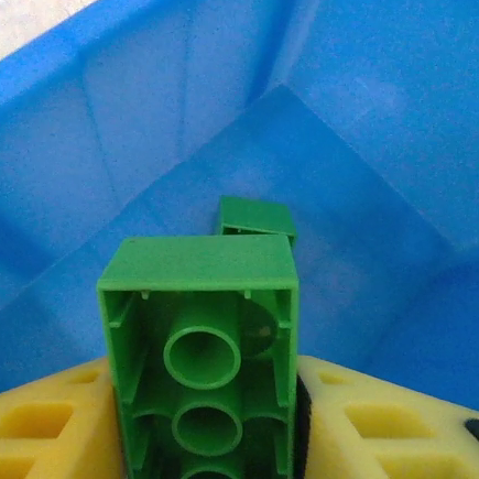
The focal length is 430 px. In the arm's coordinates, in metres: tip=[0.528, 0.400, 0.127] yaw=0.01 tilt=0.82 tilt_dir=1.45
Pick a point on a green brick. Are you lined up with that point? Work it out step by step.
Green brick: pixel (198, 282)
Where the gripper would land if lowered straight down: (209, 379)
Error right in the image ≈ -0.007 m
Error up in the image ≈ 0.015 m
Image right, in the arm's axes = (cos(yaw), sin(yaw)) = (cos(0.01), sin(0.01)) = (1.000, 0.010)
Image up, in the arm's axes = (-sin(yaw), cos(yaw)) = (-0.010, 1.000)
Move = error right · image right + error up · image up = -0.007 · (1.000, 0.010) + 0.015 · (-0.010, 1.000) = (-0.007, 0.015) m
Goal = tip + move = (0.528, 0.400) + (-0.007, 0.015) = (0.521, 0.415) m
Length of the move = √((-0.007)² + 0.015²) = 0.017 m
Lined up (within 0.02 m)? 0.017 < 0.02, so yes
